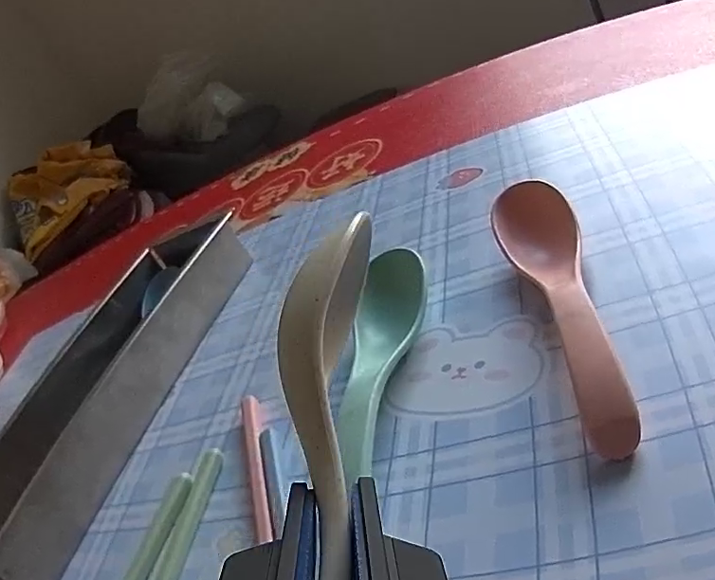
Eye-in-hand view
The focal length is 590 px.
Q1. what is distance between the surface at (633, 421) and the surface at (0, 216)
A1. 1213 mm

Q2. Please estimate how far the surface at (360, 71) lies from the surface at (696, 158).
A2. 1100 mm

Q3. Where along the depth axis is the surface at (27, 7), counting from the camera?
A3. 1222 mm

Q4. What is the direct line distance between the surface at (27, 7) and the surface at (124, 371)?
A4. 1424 mm

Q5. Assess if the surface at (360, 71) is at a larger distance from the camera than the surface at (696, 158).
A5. Yes

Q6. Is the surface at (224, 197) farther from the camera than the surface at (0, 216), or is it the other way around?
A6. The surface at (0, 216)

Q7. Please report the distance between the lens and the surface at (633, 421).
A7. 149 mm

